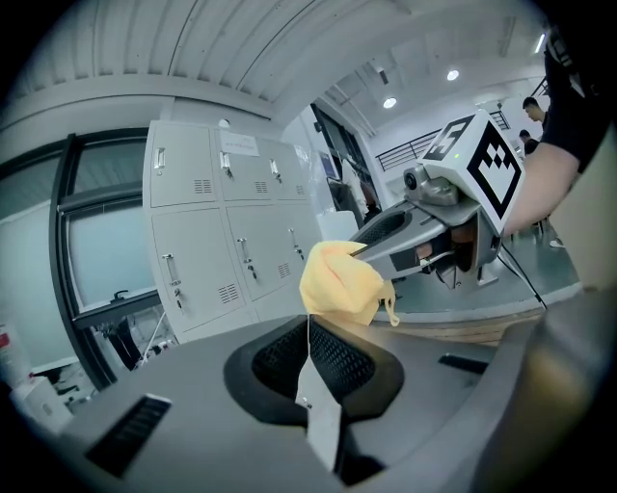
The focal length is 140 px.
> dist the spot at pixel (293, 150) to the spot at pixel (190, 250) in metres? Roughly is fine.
0.95 m.
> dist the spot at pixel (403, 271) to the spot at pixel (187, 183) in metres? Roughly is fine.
0.73 m.
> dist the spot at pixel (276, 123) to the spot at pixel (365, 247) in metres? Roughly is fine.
2.13 m.
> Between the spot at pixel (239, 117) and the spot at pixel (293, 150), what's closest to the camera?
The spot at pixel (293, 150).
